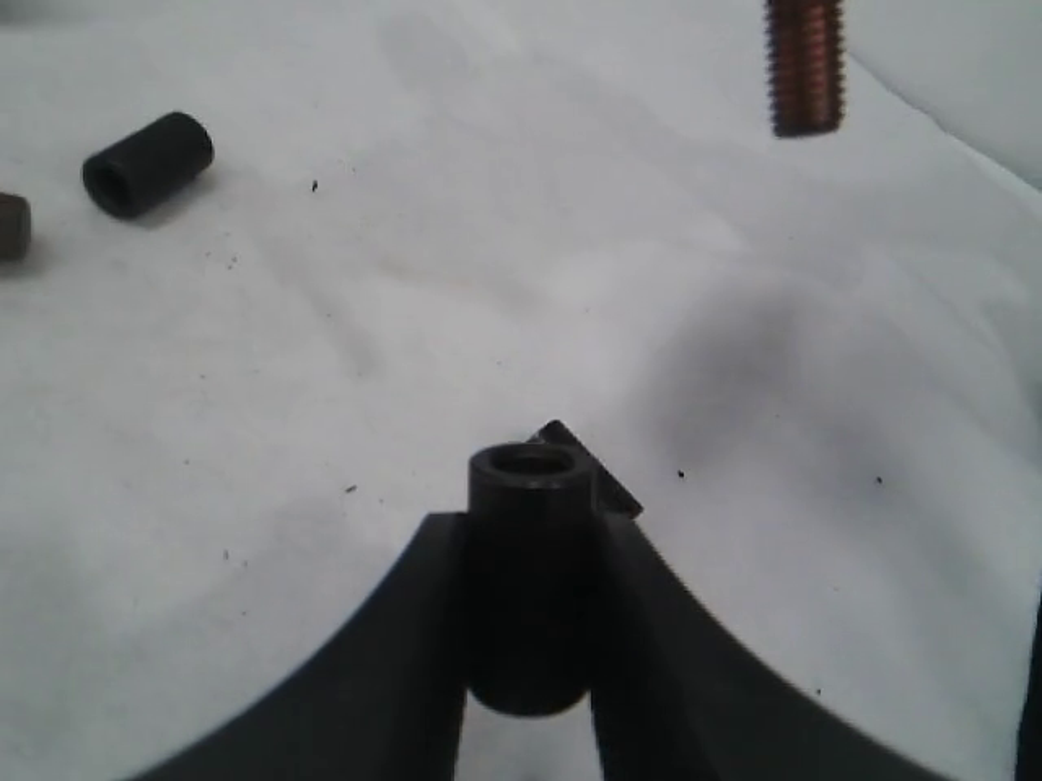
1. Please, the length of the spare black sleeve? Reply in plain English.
It's 1.5 in long.
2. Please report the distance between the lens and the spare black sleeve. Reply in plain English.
I'd estimate 8.5 in.
